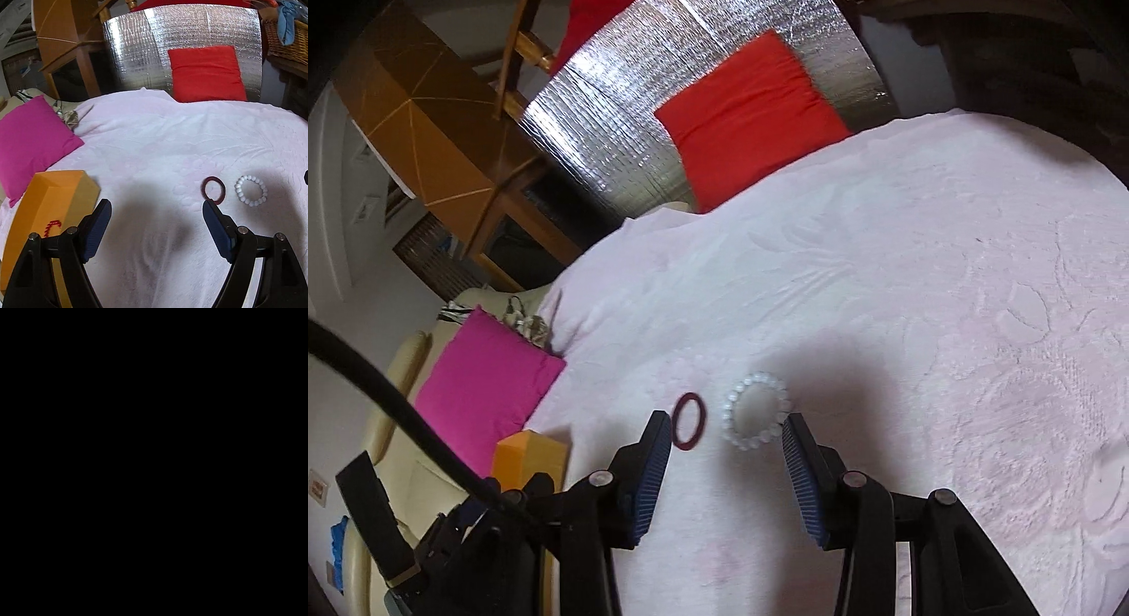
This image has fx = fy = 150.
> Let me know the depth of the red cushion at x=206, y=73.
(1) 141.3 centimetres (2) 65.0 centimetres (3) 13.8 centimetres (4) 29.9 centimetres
2
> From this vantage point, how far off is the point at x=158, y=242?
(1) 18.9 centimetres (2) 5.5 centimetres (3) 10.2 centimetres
1
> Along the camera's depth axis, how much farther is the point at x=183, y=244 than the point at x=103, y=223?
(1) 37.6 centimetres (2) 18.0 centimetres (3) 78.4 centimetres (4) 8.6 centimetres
4
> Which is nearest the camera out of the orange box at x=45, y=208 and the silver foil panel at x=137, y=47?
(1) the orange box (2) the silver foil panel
1
